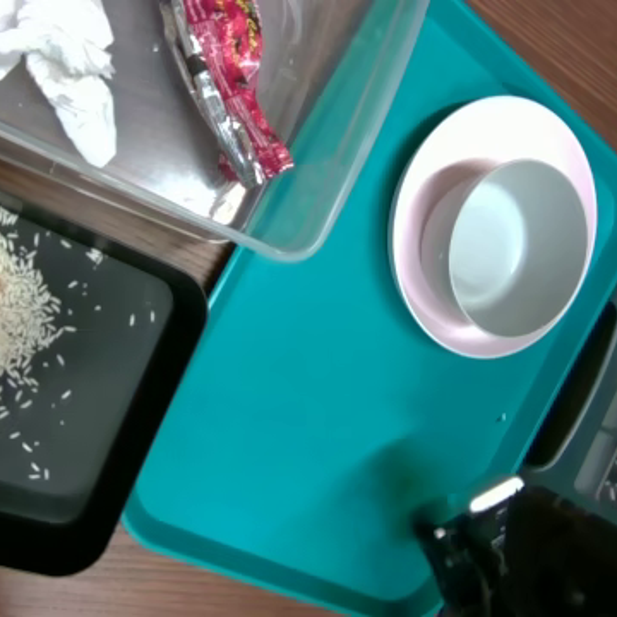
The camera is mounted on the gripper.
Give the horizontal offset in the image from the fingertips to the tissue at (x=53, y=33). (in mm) 87 to the left
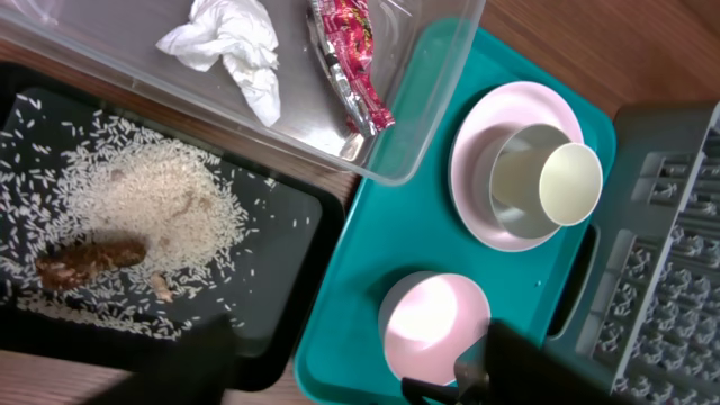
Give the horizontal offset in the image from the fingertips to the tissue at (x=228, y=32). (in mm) 92 to the left
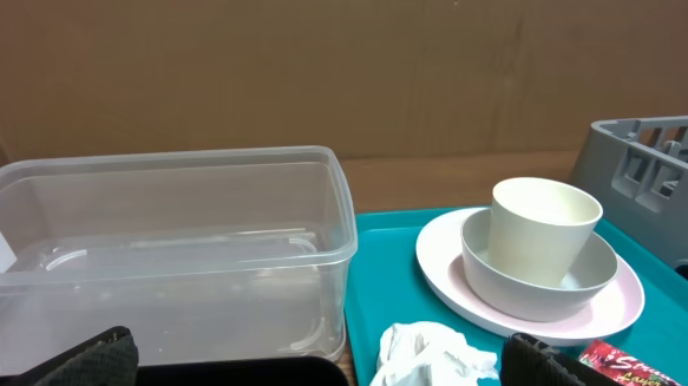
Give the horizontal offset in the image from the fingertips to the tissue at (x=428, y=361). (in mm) 65 to the right
